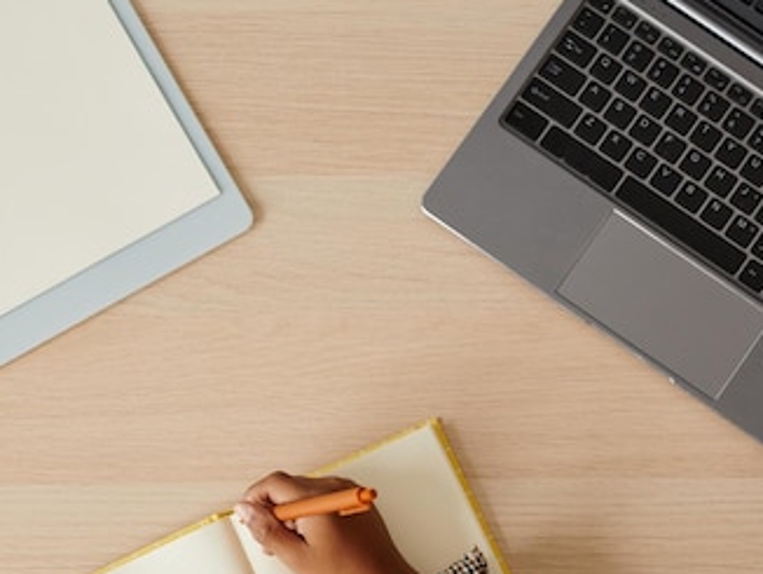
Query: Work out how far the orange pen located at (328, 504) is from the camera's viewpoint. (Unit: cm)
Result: 107.1 cm.
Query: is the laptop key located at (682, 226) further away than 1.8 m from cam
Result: No.
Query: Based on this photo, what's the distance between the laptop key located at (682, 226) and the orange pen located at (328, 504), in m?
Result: 0.290 m.
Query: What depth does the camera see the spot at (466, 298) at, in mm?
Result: 1164 mm.
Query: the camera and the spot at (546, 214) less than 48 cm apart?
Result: No.
